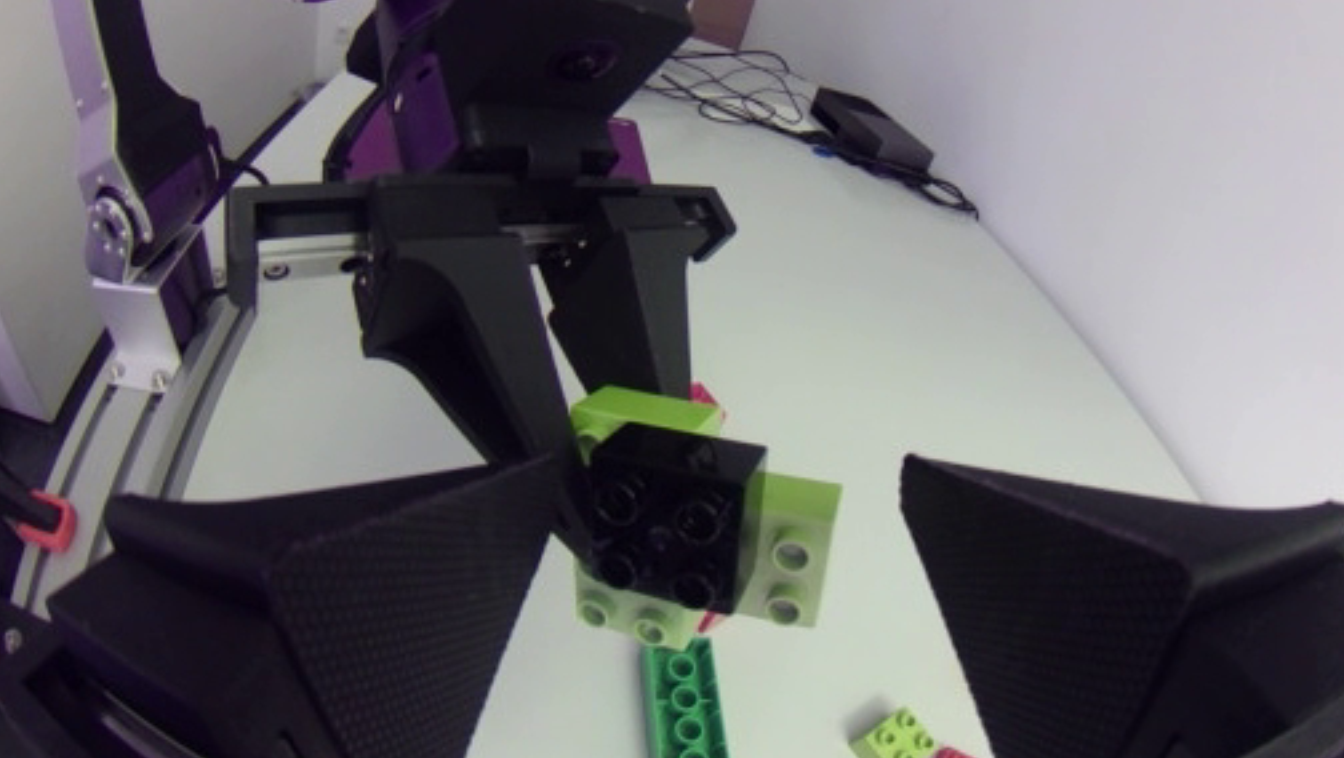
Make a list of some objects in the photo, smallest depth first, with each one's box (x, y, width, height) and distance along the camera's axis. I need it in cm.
1. green toy brick: [736, 472, 104, 155]; 12.2 cm
2. black power adapter: [811, 88, 122, 85]; 95.5 cm

